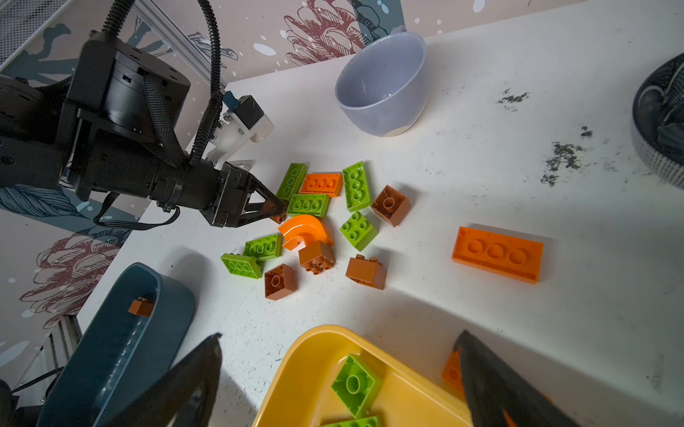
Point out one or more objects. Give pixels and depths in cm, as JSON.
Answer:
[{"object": "yellow tray", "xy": [296, 373], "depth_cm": 20.9}]

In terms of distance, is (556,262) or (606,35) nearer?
(556,262)

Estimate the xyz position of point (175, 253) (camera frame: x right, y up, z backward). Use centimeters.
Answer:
(-33.0, -8.2, -47.8)

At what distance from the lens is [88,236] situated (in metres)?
0.616

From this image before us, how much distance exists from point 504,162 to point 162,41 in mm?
882

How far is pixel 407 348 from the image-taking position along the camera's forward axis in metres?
0.221

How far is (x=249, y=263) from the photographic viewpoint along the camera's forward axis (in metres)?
0.330

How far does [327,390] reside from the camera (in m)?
0.234

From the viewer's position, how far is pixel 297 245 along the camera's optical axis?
338 mm

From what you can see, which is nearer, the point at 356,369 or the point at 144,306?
the point at 356,369

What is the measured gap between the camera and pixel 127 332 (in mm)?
417

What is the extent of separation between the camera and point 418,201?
10.98 inches

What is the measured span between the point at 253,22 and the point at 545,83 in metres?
0.581

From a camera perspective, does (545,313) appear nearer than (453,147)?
Yes

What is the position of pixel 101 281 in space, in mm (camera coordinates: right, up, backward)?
(-581, -165, -582)

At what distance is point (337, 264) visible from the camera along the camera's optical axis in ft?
0.966

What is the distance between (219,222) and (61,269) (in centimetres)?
64.3

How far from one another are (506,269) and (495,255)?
13 millimetres
